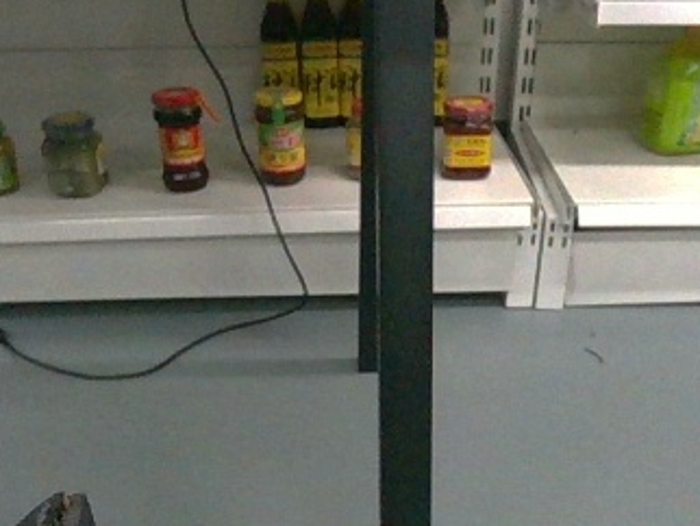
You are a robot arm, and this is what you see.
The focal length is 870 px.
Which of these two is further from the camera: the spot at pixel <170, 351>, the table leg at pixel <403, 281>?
spot at pixel <170, 351>

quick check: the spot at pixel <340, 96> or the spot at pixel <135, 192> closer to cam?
spot at pixel <135, 192>

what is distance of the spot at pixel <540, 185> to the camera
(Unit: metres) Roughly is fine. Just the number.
1.3

